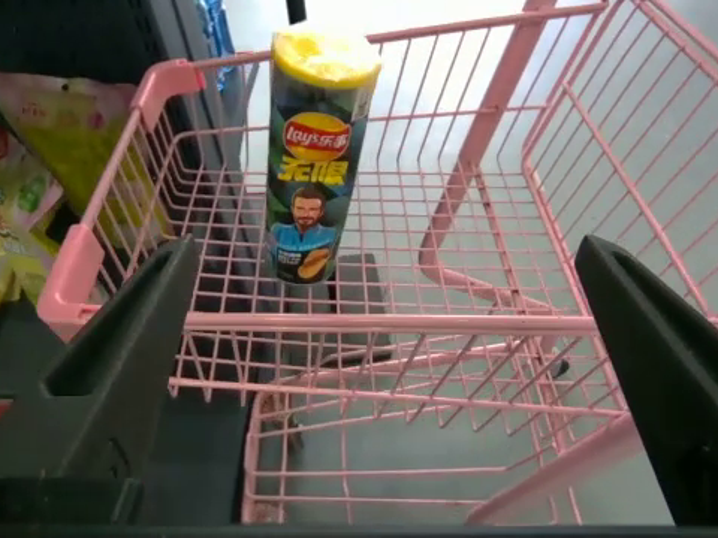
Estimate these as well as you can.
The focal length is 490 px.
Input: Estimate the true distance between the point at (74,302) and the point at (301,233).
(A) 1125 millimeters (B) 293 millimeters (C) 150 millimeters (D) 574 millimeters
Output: C
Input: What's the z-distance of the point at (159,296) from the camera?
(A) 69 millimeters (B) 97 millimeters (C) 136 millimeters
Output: B
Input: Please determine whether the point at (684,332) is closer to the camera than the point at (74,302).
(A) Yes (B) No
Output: A
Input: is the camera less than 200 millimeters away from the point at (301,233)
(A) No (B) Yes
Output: A
